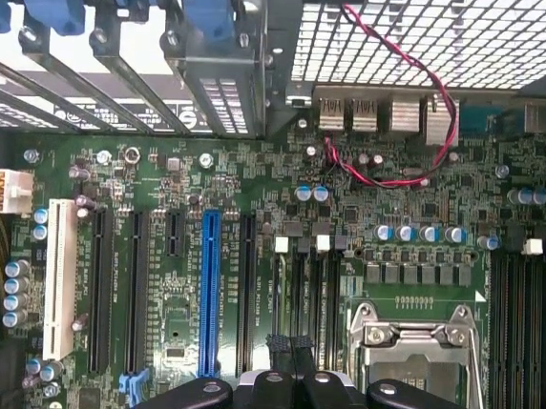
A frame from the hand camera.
| point <72, 321>/point <455, 22> closer to camera | Point <455, 22>. |
| distance from camera to point <149, 24> | 107 millimeters. |
| measured depth of point <441, 385> | 210 millimeters. |
| depth at point <187, 308> | 212 millimeters. |
| point <504, 359> distance from viewpoint | 212 millimeters. |
